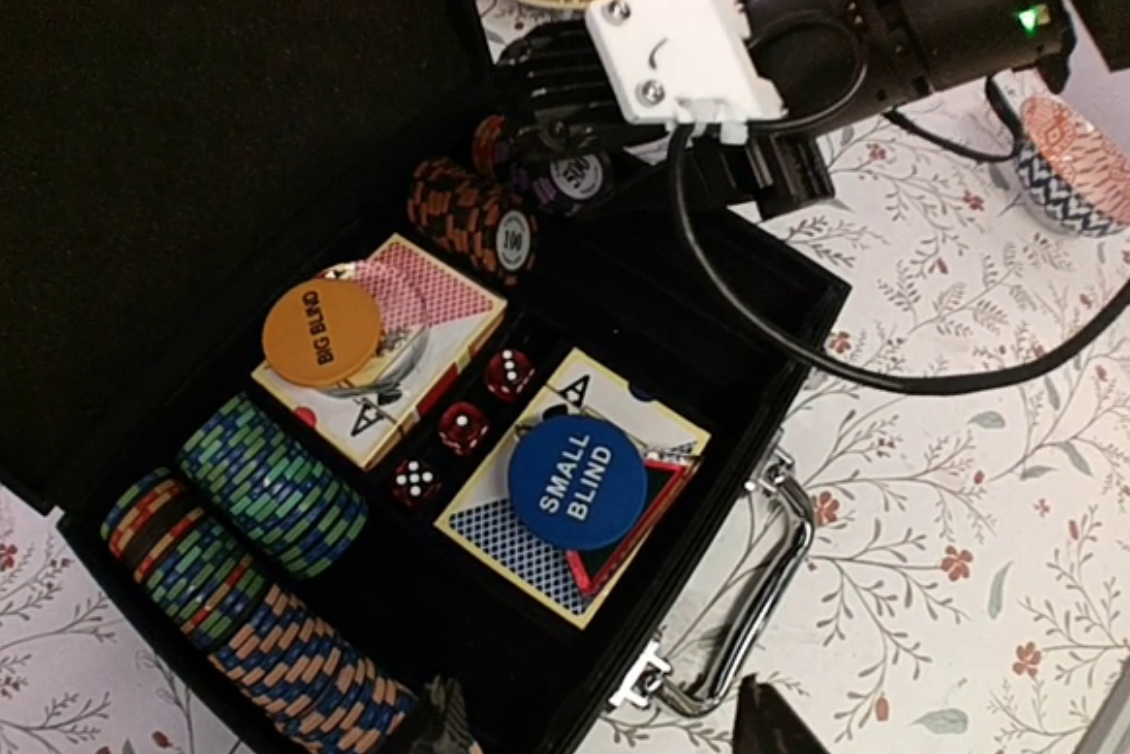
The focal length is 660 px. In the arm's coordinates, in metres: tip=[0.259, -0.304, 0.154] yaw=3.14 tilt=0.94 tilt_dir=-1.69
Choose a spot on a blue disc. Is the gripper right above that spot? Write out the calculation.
Blue disc: at (576, 468)
Spot straight below the gripper: (547, 709)
Offset right in the picture ≈ 0.007 m
Offset up in the picture ≈ 0.082 m
Picture right, in the arm's axes = (cos(yaw), sin(yaw)) = (cos(3.14), sin(3.14)) = (-1.000, 0.002)
Picture up, in the arm's axes = (-sin(yaw), cos(yaw)) = (-0.002, -1.000)
Move = offset right × picture right + offset up × picture up = 0.007 × (-1.000, 0.002) + 0.082 × (-0.002, -1.000) = (-0.007, -0.082) m
Goal = tip + move = (0.259, -0.304) + (-0.007, -0.082) = (0.252, -0.386) m
Distance to move = √((-0.007)² + (-0.082)²) = 0.082 m
Lined up (within 0.02 m)? 0.082 ≥ 0.02, so no
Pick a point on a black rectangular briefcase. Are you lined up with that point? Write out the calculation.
Black rectangular briefcase: at (219, 99)
Spot straight below the gripper: (547, 709)
Offset right in the picture ≈ -0.141 m
Offset up in the picture ≈ 0.198 m
Picture right, in the arm's axes = (cos(yaw), sin(yaw)) = (cos(3.14), sin(3.14)) = (-1.000, 0.002)
Picture up, in the arm's axes = (-sin(yaw), cos(yaw)) = (-0.002, -1.000)
Move = offset right × picture right + offset up × picture up = -0.141 × (-1.000, 0.002) + 0.198 × (-0.002, -1.000) = (0.141, -0.198) m
Goal = tip + move = (0.259, -0.304) + (0.141, -0.198) = (0.400, -0.502) m
Distance to move = √(0.141² + (-0.198)²) = 0.243 m
Lined up (within 0.02 m)? 0.243 ≥ 0.02, so no
